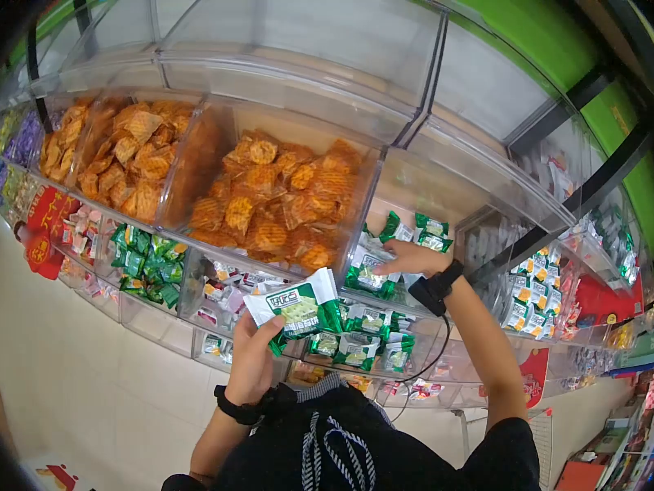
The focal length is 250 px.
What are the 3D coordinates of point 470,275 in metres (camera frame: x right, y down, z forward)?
(0.352, 0.073, 0.543)

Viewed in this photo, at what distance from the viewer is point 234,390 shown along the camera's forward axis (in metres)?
0.24

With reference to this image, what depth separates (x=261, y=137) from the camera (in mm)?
454

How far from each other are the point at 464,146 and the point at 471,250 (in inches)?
17.29

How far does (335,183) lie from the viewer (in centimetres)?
44.4

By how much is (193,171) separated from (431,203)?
0.51 meters

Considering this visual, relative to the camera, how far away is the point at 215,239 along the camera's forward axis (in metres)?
0.36

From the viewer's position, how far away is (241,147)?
46.3cm

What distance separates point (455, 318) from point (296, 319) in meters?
0.22

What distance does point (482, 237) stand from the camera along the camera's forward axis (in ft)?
1.73

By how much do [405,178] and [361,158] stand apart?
0.17m

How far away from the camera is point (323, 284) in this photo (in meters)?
0.29

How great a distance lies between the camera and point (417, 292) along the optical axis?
38.2 cm

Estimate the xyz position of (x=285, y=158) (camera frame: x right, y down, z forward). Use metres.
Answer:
(-0.085, -0.175, 0.484)

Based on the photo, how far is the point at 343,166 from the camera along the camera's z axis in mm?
472

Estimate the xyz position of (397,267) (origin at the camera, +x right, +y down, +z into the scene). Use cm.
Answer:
(11.0, 3.4, 38.0)
